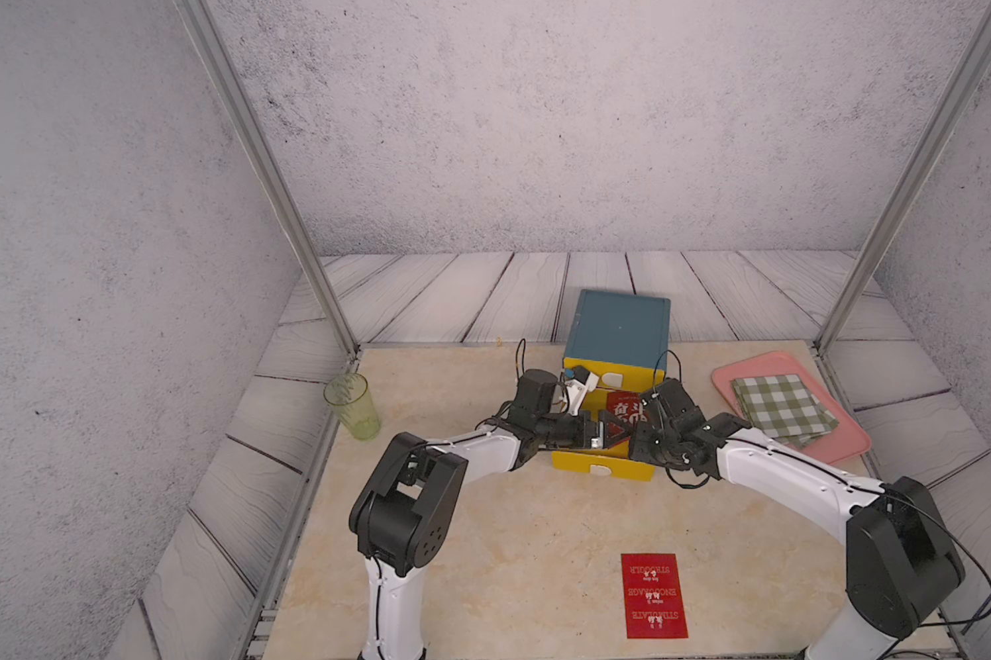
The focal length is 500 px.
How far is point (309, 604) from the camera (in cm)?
84.6
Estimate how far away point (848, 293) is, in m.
1.131
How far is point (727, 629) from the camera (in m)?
0.815
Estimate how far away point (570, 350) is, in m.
0.919
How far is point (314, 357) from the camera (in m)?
1.121
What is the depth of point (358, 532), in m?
0.545
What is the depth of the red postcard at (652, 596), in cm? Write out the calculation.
Actual size ≈ 10.3 cm
Opposite edges: (622, 598), (682, 594)
Size in the image = sqrt((682 - 622)^2 + (598 - 594)^2) = 60 px
Depth = focal length * actual size / size in the image = 500 * 10.3 / 60 = 85.8 cm
